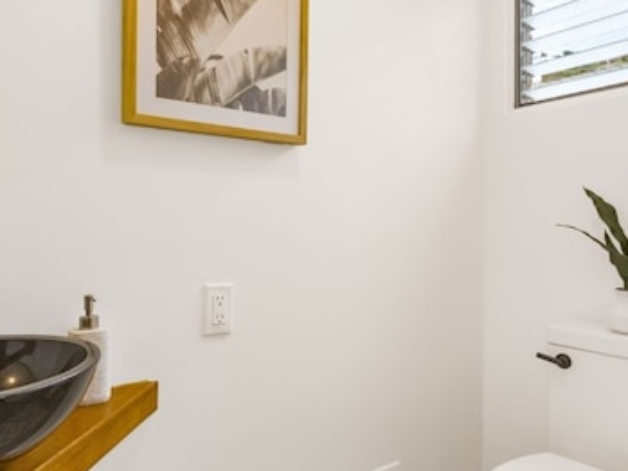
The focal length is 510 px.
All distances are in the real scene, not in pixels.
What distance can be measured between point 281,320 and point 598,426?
938 millimetres

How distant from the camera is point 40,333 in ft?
3.33

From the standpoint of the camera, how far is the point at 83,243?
1071 millimetres

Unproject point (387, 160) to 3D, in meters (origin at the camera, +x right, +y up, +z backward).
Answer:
(0.23, 0.24, -1.65)

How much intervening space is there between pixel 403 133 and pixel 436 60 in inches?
12.7

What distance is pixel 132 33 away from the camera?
1.10m

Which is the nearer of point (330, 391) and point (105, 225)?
point (105, 225)

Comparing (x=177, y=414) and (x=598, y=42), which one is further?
(x=598, y=42)

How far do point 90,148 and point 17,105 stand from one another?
16 cm

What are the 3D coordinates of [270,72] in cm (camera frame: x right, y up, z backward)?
(-12, 43, -134)

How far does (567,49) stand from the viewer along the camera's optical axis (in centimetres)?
186

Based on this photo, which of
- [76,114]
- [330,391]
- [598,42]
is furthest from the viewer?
[598,42]

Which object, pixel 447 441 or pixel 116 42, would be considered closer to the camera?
pixel 116 42

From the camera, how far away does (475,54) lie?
77.3 inches

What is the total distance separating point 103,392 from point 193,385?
272 mm

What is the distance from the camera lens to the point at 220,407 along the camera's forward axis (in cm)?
128

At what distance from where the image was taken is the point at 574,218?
175cm

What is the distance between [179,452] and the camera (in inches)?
47.5

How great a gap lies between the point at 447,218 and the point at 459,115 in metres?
0.38

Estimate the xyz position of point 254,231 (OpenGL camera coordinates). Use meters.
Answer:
(-0.16, 0.01, -1.33)

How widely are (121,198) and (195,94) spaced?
306mm

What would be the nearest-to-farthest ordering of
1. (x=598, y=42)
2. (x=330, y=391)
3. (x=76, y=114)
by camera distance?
1. (x=76, y=114)
2. (x=330, y=391)
3. (x=598, y=42)

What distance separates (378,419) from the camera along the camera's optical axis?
1631mm
